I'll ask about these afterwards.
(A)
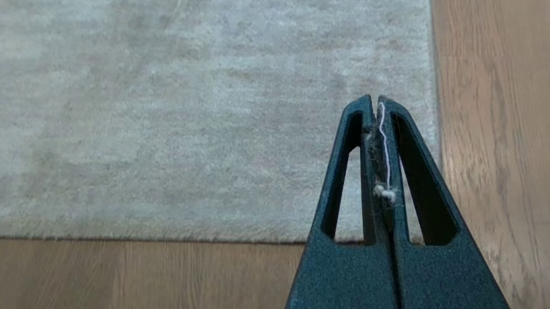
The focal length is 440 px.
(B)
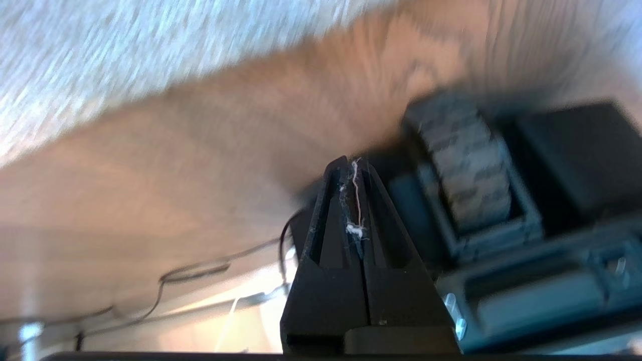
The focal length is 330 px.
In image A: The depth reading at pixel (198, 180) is 72.3cm.
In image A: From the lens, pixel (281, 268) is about 67.2cm away.
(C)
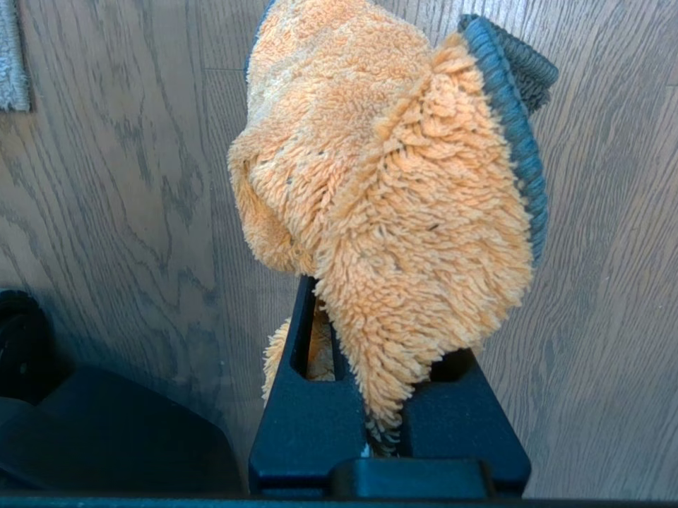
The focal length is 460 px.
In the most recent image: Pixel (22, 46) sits 36.6cm from the camera.
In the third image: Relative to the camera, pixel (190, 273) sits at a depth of 45.8cm.
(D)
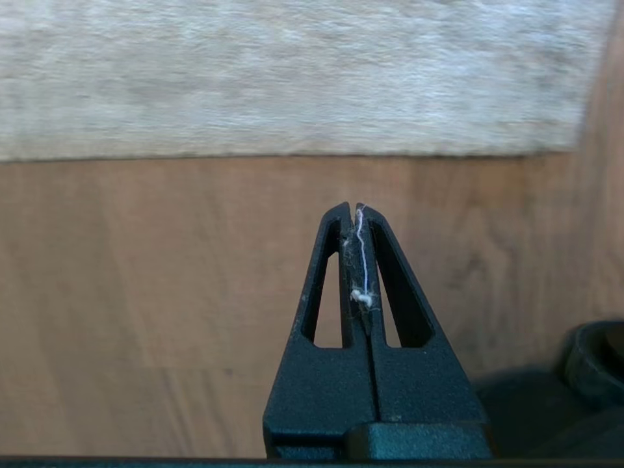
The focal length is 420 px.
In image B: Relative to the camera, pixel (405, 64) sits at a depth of 30.4cm.
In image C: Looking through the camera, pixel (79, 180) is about 41.6cm away.
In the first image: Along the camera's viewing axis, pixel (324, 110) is 73.9cm out.
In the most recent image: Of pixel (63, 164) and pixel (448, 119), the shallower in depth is pixel (448, 119).
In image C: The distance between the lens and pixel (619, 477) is 58.6cm.
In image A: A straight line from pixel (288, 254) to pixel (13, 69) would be 57.9cm long.
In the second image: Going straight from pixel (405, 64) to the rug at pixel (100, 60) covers 23.9cm.
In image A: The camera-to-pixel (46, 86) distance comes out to 81.1cm.
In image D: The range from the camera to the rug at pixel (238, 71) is 39.6cm.
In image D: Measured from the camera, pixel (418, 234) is 46.5cm away.
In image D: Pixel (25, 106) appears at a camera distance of 41.9cm.
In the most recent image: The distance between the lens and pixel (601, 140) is 41.4cm.
